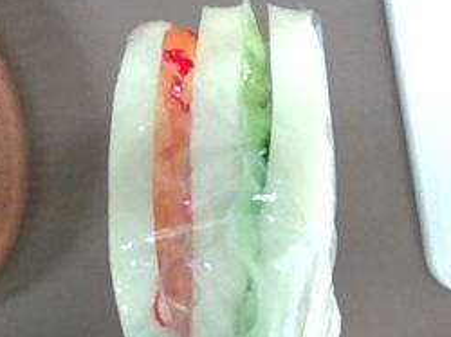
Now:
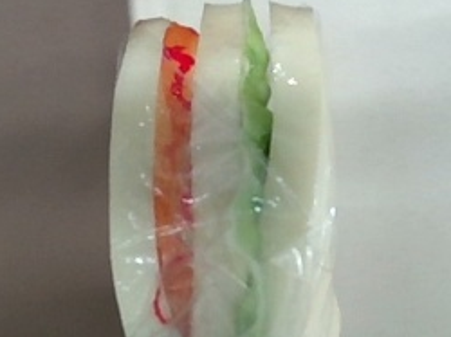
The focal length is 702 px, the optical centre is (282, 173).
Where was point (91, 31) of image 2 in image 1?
out of view
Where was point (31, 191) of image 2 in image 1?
hidden
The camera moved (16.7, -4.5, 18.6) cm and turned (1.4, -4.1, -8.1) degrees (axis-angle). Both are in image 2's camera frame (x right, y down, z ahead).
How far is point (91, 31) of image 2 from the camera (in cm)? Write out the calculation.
Same point in image 1: out of view, so can't triangulate
Estimated depth ≈ 27.3 cm
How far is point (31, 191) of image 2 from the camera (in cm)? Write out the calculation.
Same point in image 1: hidden, so can't triangulate
Estimated depth ≈ 29.2 cm
